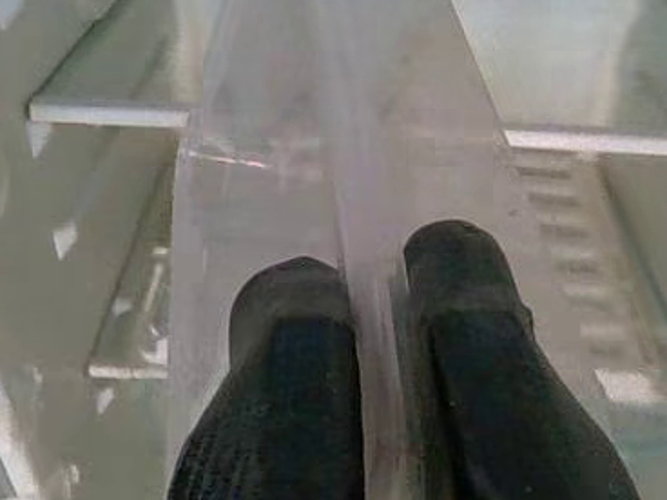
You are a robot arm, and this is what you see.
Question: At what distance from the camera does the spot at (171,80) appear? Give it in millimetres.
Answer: approx. 533 mm

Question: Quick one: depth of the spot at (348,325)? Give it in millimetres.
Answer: approx. 77 mm

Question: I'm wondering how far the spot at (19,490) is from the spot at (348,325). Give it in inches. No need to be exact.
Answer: approx. 14 in

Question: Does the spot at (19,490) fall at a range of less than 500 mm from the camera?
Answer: yes

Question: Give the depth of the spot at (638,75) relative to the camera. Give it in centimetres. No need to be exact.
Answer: approx. 54 cm

